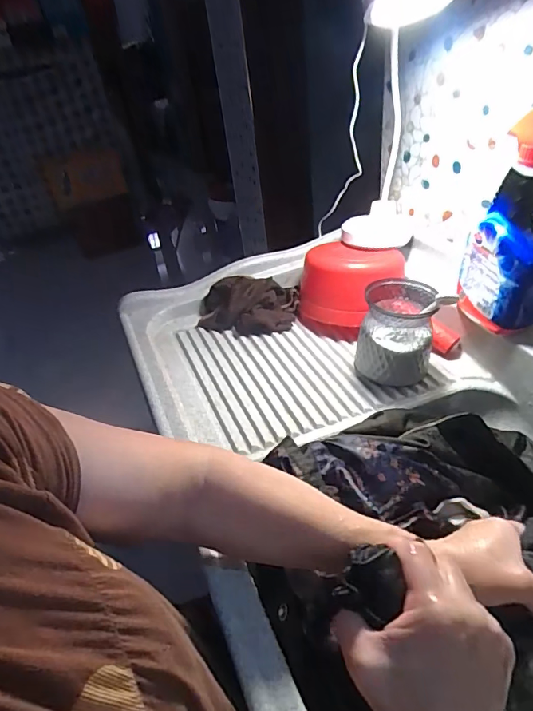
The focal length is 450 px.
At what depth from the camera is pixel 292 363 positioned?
705mm

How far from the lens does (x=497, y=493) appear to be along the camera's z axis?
1.770 feet

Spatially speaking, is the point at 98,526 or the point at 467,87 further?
the point at 467,87

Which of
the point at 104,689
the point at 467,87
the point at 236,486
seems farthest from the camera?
the point at 467,87

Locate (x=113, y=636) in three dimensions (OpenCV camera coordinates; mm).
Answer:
(-79, 145, 232)

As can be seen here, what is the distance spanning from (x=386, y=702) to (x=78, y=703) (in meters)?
0.171

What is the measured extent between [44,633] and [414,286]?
59.5cm

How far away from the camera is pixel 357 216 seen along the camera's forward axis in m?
0.874

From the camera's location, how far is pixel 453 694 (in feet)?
0.831

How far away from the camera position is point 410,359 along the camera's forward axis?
0.622 meters

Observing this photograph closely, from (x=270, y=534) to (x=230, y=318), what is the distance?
0.467 metres

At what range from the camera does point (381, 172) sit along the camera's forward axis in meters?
0.882

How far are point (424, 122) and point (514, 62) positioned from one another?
0.593 feet

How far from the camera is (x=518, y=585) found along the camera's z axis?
34.7cm

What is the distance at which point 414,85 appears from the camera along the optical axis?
71.9cm

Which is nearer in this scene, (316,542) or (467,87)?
(316,542)

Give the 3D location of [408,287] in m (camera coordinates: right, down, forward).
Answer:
(0.209, -0.100, 0.657)

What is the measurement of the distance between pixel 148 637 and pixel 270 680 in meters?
0.149

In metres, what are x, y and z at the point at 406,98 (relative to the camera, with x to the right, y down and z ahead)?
(0.231, -0.424, 0.741)

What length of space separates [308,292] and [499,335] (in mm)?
292

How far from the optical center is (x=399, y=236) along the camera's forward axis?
88.1 centimetres

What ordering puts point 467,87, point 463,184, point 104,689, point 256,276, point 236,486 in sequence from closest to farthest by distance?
point 104,689 → point 236,486 → point 467,87 → point 463,184 → point 256,276
